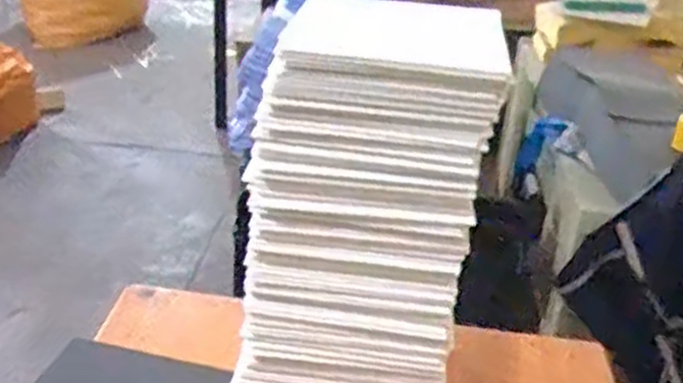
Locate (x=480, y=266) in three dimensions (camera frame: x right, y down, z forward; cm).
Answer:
(36.0, 19.4, 212.9)

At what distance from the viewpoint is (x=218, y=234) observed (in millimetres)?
2917

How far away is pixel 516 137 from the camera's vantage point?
266.0 centimetres

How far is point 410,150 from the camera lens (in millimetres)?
962

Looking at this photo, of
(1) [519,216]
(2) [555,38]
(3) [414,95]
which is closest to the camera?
(3) [414,95]

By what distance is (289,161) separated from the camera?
3.176ft

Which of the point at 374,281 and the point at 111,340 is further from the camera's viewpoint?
the point at 111,340

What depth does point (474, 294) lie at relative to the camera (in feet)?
6.991

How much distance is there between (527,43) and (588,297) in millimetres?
1277

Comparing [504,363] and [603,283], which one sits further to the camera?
[603,283]

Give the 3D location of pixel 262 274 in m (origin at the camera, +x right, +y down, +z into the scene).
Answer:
(-0.099, 0.104, 1.015)

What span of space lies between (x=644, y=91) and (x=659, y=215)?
0.360m

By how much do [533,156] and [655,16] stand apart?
733mm

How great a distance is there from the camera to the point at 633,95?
5.904ft

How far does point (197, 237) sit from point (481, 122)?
2117 mm

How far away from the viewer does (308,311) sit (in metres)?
1.037

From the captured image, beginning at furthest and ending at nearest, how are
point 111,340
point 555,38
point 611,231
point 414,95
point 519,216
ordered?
point 555,38, point 519,216, point 611,231, point 111,340, point 414,95

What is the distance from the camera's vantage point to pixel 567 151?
195.6cm

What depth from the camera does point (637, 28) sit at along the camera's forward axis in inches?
95.68

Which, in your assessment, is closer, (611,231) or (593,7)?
(611,231)

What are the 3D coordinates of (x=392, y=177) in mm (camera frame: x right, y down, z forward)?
(61, -16, 974)

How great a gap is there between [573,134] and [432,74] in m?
1.139

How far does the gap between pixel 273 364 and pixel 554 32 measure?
1.727m
